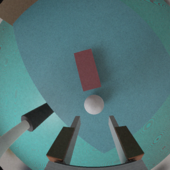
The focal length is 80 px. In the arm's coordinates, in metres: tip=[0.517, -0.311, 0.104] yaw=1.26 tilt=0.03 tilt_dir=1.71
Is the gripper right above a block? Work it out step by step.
Block: pixel (87, 70)
Going straight down, the gripper lands at: (94, 113)
Offset right in the picture ≈ -0.017 m
Offset up in the picture ≈ 0.121 m
Picture right, in the arm's axes = (cos(yaw), sin(yaw)) = (cos(1.26), sin(1.26)) = (0.306, 0.952)
Picture up, in the arm's axes = (-sin(yaw), cos(yaw)) = (-0.952, 0.306)
Move = offset right × picture right + offset up × picture up = -0.017 × (0.306, 0.952) + 0.121 × (-0.952, 0.306) = (-0.120, 0.021) m
Goal = tip + move = (0.517, -0.311) + (-0.120, 0.021) = (0.397, -0.290) m
Length of the move = √((-0.120)² + 0.021²) = 0.122 m
Lined up (within 0.02 m)? 0.122 ≥ 0.02, so no
